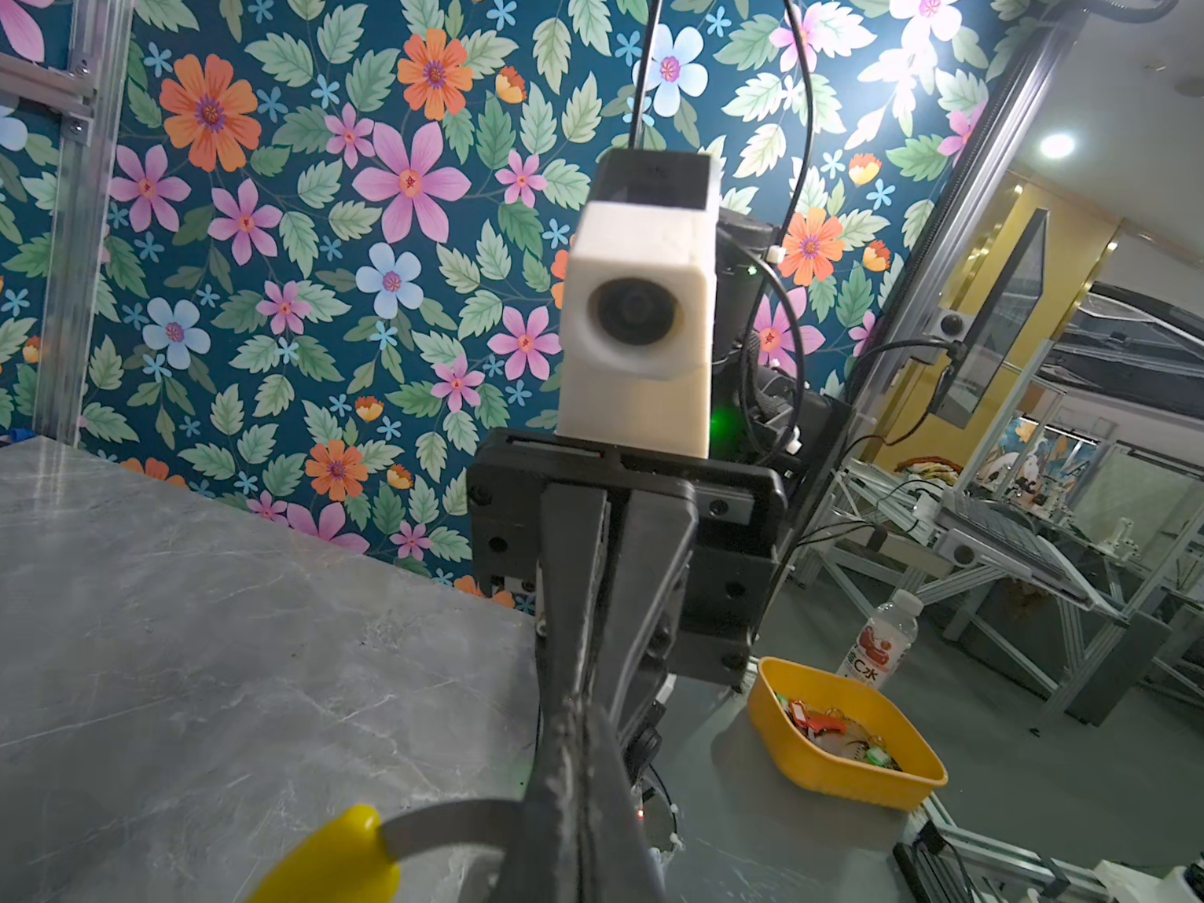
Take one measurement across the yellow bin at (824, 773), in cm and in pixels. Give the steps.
Physical size ≈ 25.9 cm
Edge pixels: (748, 710), (943, 767)
Size in the image = sqrt((943 - 748)^2 + (767 - 710)^2) = 203 px
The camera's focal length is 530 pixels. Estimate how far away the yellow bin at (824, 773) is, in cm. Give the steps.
Depth = focal length * physical size / size in the image = 530 * 25.9 / 203 = 67.6 cm
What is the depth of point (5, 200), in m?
0.587
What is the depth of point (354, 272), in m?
0.696
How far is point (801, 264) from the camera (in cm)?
69.2
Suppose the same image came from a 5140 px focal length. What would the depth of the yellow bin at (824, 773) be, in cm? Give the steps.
Depth = focal length * physical size / size in the image = 5140 * 25.9 / 203 = 655.8 cm
